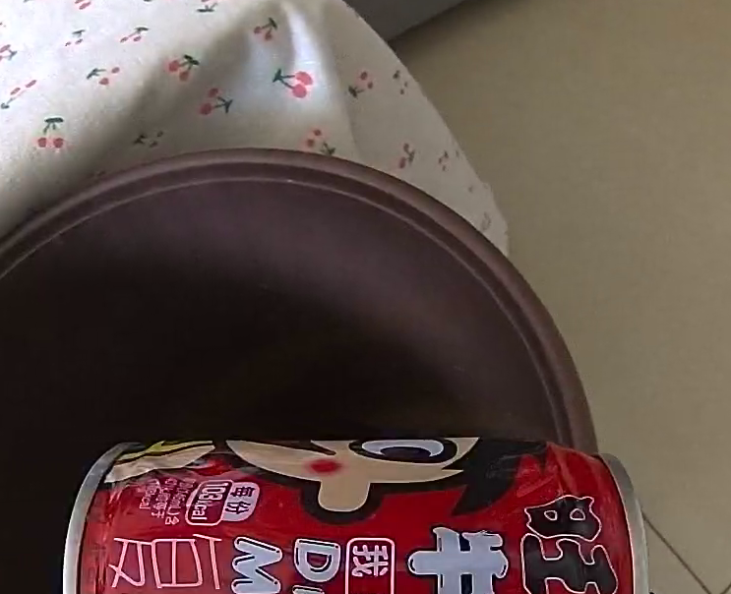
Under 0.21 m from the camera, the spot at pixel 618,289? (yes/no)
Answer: No
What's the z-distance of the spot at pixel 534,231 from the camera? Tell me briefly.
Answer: From where the picture was taken, the spot at pixel 534,231 is about 0.535 m away.
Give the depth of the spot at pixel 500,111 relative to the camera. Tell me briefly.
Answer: In camera coordinates, the spot at pixel 500,111 has a depth of 0.602 m.
